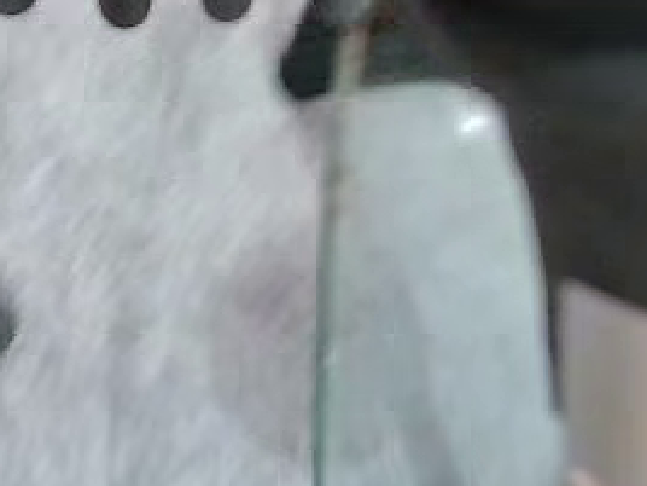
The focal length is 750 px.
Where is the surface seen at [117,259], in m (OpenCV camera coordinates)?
(-0.181, 0.016, 0.644)

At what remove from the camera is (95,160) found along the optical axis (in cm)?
64.9

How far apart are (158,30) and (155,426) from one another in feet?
1.192

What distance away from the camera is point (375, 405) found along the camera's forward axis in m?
0.300

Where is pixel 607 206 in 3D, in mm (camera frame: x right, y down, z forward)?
(21, -3, 62)

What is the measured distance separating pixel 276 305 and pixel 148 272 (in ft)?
0.399

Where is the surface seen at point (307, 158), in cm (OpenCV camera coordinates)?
(-1.6, -8.2, 73.1)

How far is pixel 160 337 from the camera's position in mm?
648

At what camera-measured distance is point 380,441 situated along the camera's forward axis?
299mm

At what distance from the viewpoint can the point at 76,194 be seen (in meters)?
0.638

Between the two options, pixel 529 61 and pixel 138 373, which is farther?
pixel 138 373

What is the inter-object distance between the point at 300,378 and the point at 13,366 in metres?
0.252

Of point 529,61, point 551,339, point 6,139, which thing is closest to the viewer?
point 529,61

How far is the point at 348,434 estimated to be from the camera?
11.54 inches

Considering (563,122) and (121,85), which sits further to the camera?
(121,85)

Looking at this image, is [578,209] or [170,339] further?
[170,339]

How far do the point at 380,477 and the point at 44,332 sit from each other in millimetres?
403

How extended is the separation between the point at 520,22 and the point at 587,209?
0.018 m

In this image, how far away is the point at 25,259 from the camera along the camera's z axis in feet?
2.010

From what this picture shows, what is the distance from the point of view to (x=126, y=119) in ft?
2.185

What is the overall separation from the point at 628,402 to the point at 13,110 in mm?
642

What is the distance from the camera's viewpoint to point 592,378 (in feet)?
0.250

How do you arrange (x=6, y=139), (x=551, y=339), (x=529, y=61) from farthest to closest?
(x=6, y=139)
(x=551, y=339)
(x=529, y=61)
